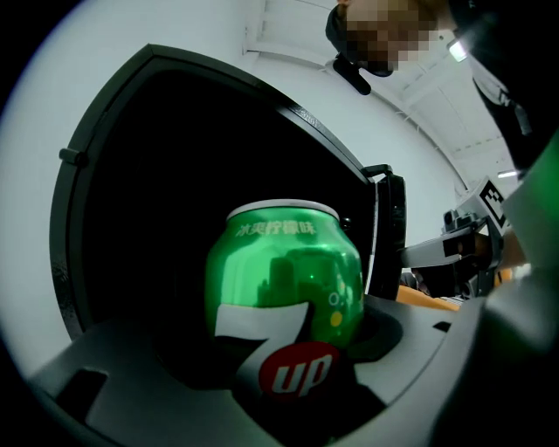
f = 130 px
- What distance is the spot at x=402, y=213 from the camera at, in centimetres? Roughly is fine.
- 19 centimetres
